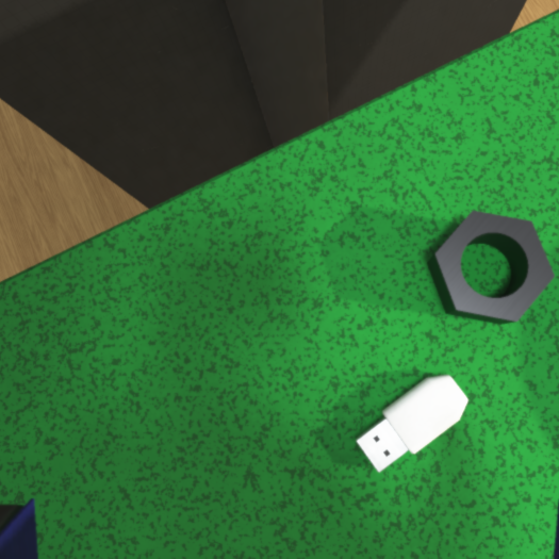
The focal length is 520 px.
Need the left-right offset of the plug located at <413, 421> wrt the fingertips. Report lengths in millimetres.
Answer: Estimate: 35 mm right.
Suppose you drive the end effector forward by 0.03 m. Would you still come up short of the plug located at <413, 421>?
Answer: yes
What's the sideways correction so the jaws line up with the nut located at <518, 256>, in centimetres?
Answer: Roughly 7 cm right for the nut located at <518, 256>.
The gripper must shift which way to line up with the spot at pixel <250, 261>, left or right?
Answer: The spot at pixel <250, 261>? left.
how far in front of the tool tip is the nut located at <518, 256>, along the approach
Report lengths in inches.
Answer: 3 in forward.
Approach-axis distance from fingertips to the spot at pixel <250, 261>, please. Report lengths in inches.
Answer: Estimated 4 in.
